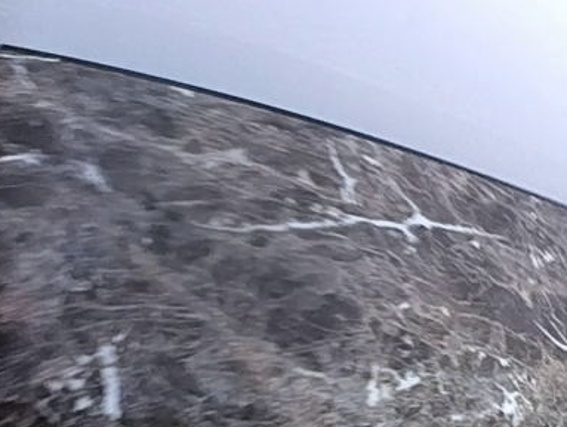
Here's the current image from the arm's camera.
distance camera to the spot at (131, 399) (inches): 8.8
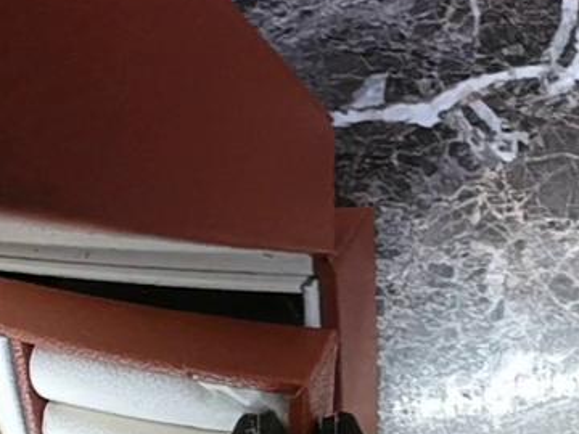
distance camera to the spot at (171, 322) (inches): 4.0
